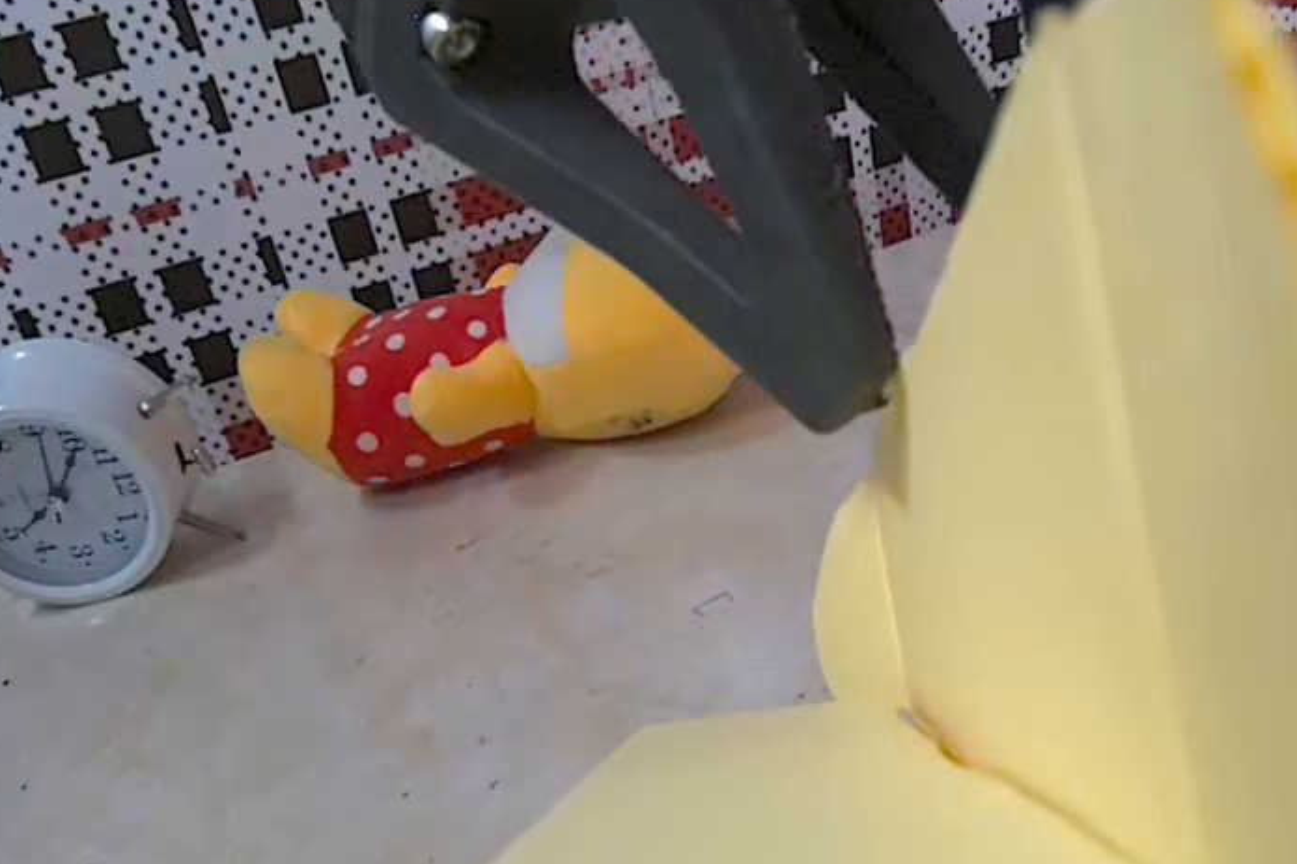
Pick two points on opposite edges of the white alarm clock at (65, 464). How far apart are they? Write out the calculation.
Real span ≈ 9.5 cm
Endpoints: (5, 585), (121, 353)
Apparent span = sqrt((121 - 5)^2 + (585 - 353)^2) = 259 px
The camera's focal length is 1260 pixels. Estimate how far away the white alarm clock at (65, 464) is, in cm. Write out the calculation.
Depth = focal length * real span / apparent span = 1260 * 9.5 / 259 = 46.2 cm
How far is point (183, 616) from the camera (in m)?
0.459
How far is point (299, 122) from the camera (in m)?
0.584
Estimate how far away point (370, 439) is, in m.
0.476
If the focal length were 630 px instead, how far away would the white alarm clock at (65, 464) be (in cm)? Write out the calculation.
Depth = focal length * real span / apparent span = 630 * 9.5 / 259 = 23.1 cm
